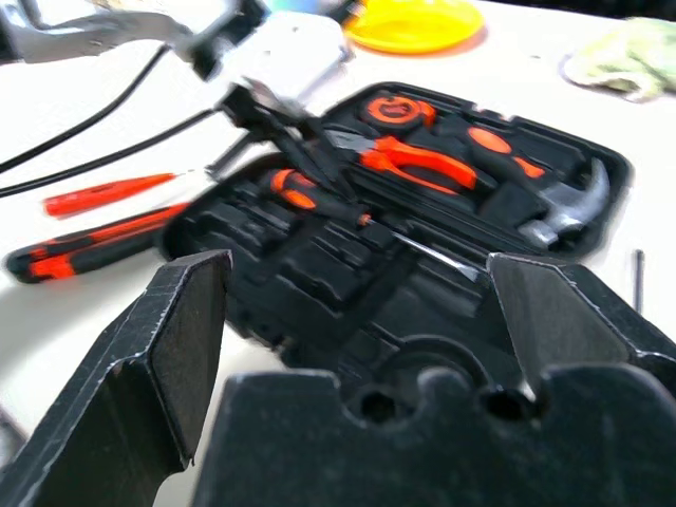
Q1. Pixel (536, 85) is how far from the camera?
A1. Approx. 0.436 m.

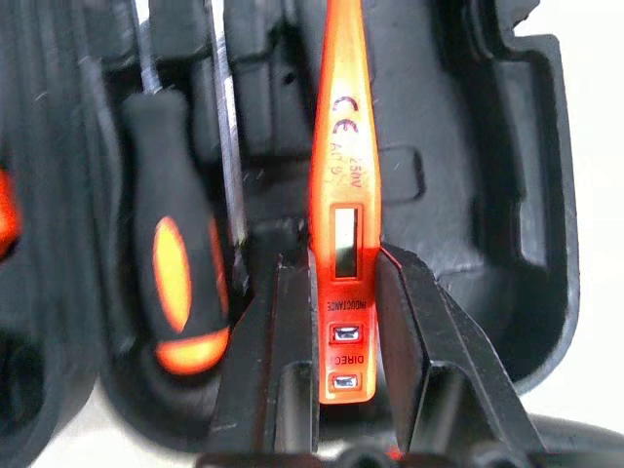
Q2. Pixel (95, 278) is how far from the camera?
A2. Approx. 0.102 m.

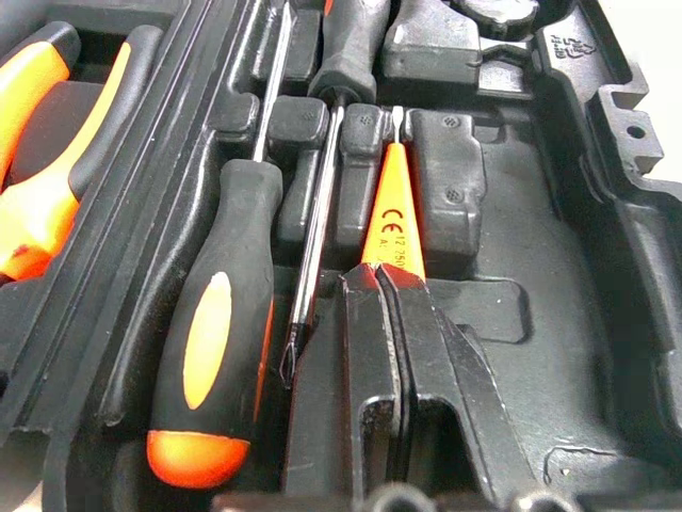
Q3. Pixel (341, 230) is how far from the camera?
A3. Approx. 0.102 m.

